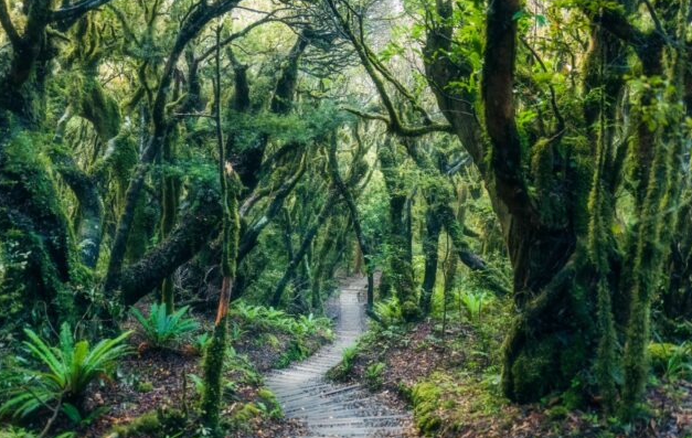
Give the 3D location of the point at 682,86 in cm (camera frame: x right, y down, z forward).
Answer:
(308, -121, 473)

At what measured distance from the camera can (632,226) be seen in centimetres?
529

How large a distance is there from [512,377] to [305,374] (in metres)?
8.52

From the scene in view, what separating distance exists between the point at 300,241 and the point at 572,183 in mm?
18674

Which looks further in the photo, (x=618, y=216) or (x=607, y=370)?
(x=618, y=216)

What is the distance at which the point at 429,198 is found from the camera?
1606cm

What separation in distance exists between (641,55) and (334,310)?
25234 millimetres

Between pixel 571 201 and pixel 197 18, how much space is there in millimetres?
6782

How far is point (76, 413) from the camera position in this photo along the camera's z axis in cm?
617

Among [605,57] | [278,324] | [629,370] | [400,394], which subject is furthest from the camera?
[278,324]

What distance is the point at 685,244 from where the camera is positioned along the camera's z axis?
800cm

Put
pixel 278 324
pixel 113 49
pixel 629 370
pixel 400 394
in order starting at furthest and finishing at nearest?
pixel 278 324
pixel 113 49
pixel 400 394
pixel 629 370

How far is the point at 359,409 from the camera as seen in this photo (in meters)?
9.77

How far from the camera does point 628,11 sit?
6.00 metres

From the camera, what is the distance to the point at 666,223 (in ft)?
16.6

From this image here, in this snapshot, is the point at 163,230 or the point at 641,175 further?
the point at 163,230

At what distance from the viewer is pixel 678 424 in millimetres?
5192

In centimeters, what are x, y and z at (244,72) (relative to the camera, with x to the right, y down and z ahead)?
(-251, -363, 1278)

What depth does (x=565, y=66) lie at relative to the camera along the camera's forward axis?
24.5 ft

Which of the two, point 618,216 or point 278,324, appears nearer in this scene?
point 618,216

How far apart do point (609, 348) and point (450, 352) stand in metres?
6.02

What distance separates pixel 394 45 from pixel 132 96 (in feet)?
31.1

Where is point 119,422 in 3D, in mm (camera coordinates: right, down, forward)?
(-2828, 2538, 6465)
